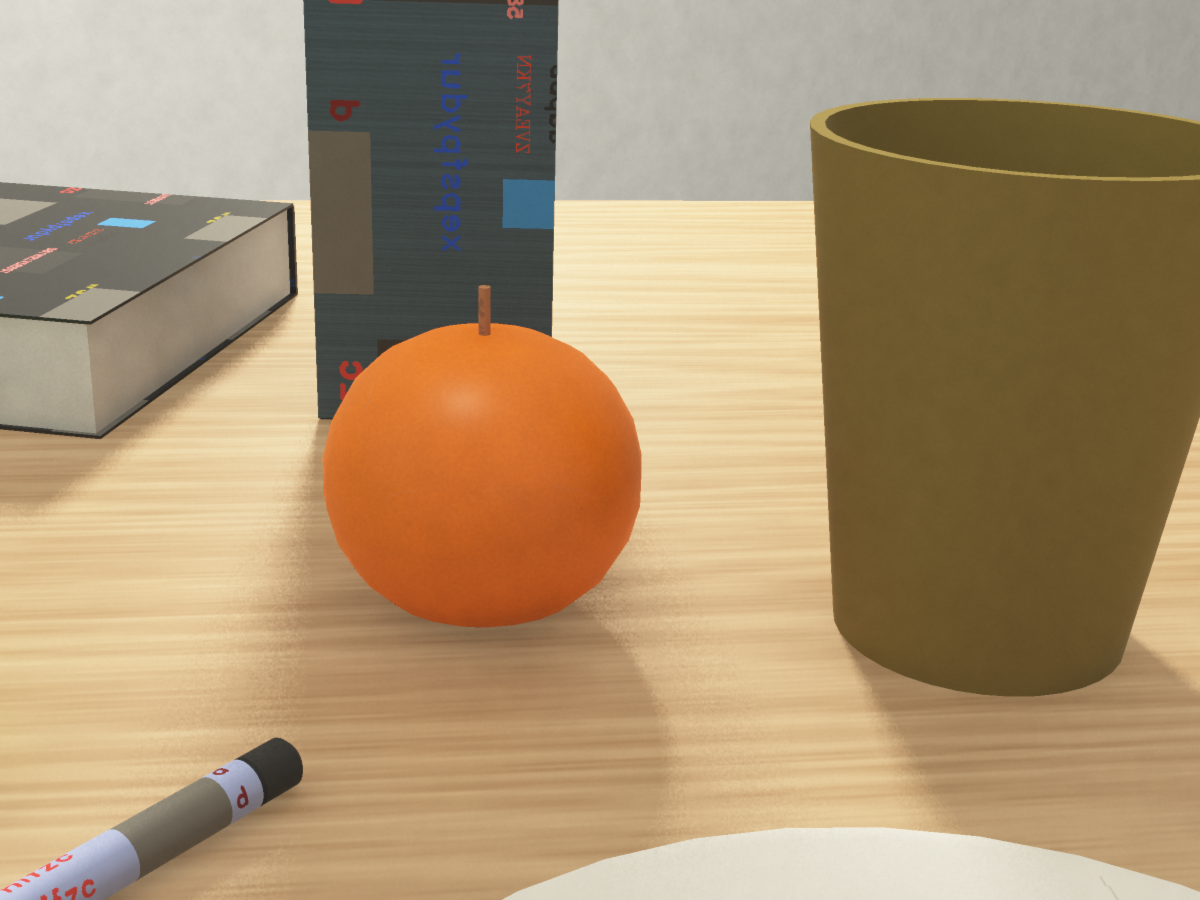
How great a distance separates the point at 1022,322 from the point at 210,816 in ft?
0.542

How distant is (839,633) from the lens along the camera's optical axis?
0.348 meters

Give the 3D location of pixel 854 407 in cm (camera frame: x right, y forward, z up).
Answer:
(5.1, 31.8, 0.8)

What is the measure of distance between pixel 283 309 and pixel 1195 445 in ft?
1.007

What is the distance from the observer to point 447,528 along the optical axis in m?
0.312

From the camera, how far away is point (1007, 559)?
0.310 m

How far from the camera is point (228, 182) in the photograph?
3097mm

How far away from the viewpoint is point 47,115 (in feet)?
9.360

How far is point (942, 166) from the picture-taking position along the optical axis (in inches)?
11.06

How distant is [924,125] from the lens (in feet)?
1.157

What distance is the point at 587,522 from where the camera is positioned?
12.63 inches

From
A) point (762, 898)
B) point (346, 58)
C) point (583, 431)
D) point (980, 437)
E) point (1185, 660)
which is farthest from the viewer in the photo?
point (346, 58)

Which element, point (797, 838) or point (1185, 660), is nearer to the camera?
point (797, 838)

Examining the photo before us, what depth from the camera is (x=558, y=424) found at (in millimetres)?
316

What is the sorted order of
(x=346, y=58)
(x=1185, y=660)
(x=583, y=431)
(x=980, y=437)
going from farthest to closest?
1. (x=346, y=58)
2. (x=1185, y=660)
3. (x=583, y=431)
4. (x=980, y=437)

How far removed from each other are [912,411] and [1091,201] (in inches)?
2.07

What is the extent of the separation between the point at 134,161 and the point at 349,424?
111.06 inches

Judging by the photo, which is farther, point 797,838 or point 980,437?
point 980,437

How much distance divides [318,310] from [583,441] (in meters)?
0.156

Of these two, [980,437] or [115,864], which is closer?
[115,864]

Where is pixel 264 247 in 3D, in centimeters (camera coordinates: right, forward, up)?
(-11.6, 55.4, 7.0)

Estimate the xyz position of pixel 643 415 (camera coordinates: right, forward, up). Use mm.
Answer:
(13, 475, 10)

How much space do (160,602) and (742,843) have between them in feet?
0.540
